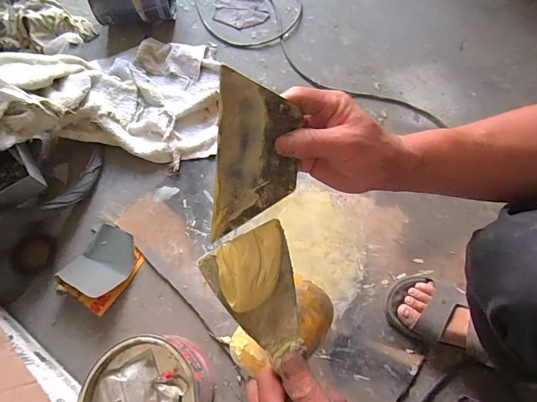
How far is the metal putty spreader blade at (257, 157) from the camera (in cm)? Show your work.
Endpoints: (224, 64), (214, 242)
True size ≈ 14.5 cm
Size in pixels = √((224 − 214)² + (242 − 64)²) = 178 px
Focal length ≈ 350 px
Depth = focal length × true size / size in pixels = 350 × 14.5 / 178 = 28.5 cm
